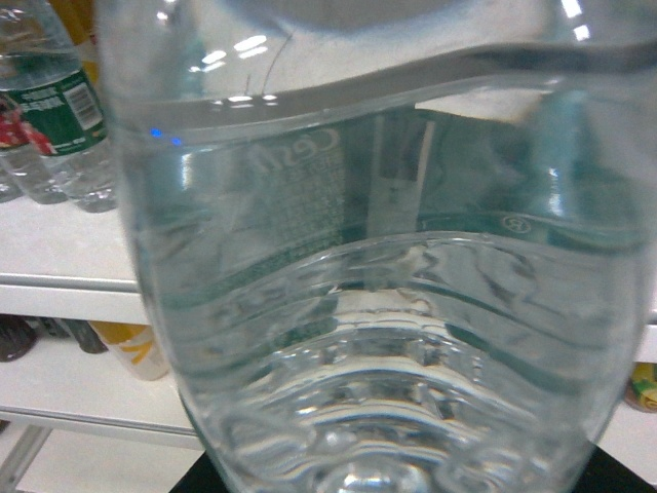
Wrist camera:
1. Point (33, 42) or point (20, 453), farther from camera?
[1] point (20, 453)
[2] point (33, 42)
1
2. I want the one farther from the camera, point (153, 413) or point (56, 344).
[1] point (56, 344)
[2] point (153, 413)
1
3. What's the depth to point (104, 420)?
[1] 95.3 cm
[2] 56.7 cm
2
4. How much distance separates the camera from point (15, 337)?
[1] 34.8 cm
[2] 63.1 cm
2
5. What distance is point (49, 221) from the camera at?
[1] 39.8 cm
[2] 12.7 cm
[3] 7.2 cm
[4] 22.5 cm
1
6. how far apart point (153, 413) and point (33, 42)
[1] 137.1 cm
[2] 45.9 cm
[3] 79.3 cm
2
